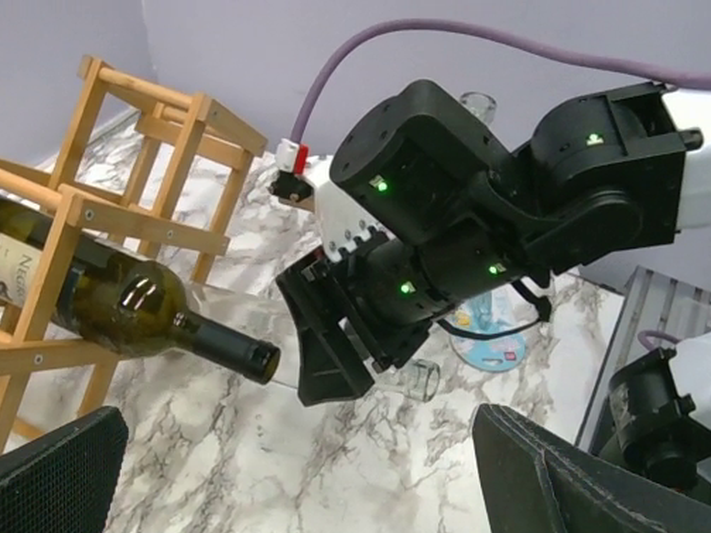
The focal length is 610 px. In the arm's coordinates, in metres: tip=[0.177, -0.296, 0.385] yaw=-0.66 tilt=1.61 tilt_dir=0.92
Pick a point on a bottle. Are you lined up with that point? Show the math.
Bottle: pixel (125, 308)
Where the gripper would land if lowered vertically: below the picture
Error right in the picture ~ -0.119 m
Error up in the picture ~ 0.219 m
Picture right, in the arm's axes = (cos(yaw), sin(yaw)) = (cos(-0.66), sin(-0.66)) = (0.790, -0.613)
Picture up, in the arm's axes = (-sin(yaw), cos(yaw)) = (0.613, 0.790)
Move = error right * picture right + error up * picture up = -0.119 * (0.790, -0.613) + 0.219 * (0.613, 0.790) = (0.040, 0.246) m
Target = tip + move = (0.177, -0.296) + (0.040, 0.246) = (0.217, -0.050) m
Distance to move = sqrt(0.040**2 + 0.246**2) = 0.249 m
Lined up (within 0.02 m)? 0.249 >= 0.02, so no
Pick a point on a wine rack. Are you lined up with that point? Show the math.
Wine rack: pixel (82, 212)
Where the gripper would land if lowered vertically: below the picture
Error right in the picture ~ -0.141 m
Error up in the picture ~ 0.241 m
Picture right, in the arm's axes = (cos(yaw), sin(yaw)) = (cos(-0.66), sin(-0.66)) = (0.790, -0.613)
Picture up, in the arm's axes = (-sin(yaw), cos(yaw)) = (0.613, 0.790)
Move = error right * picture right + error up * picture up = -0.141 * (0.790, -0.613) + 0.241 * (0.613, 0.790) = (0.036, 0.277) m
Target = tip + move = (0.177, -0.296) + (0.036, 0.277) = (0.213, -0.019) m
Distance to move = sqrt(0.036**2 + 0.277**2) = 0.279 m
Lined up (within 0.02 m)? 0.279 >= 0.02, so no
